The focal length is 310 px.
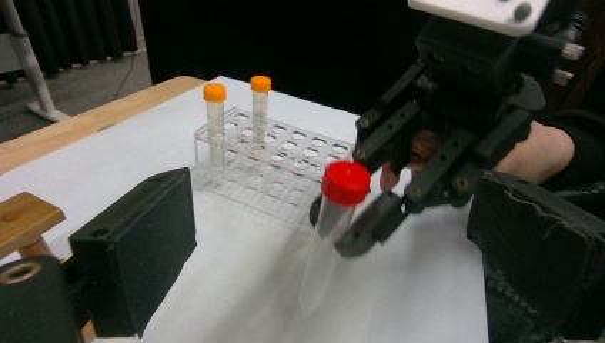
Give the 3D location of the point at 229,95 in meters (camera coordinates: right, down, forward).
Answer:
(-0.136, -0.142, 0.571)

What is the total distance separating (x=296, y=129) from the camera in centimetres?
35.2

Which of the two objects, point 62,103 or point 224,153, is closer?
point 224,153

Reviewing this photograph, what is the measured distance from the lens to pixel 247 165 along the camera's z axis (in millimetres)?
312

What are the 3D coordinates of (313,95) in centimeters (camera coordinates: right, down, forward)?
(3.8, -27.7, 111.3)

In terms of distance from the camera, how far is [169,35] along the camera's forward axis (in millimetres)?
1359

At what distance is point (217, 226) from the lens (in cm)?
31.4

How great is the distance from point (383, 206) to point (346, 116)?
0.421m

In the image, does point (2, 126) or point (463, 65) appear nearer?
point (463, 65)

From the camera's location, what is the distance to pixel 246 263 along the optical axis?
0.924 ft

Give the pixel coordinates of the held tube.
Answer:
(346, 183)

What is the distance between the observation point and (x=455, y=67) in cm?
16.5

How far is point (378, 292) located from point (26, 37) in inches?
69.69

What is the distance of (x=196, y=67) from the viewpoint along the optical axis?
57.45 inches

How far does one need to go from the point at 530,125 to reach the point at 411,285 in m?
0.180

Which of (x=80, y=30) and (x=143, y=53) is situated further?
(x=143, y=53)

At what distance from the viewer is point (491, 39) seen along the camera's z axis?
0.476 ft

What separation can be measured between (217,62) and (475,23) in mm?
1349
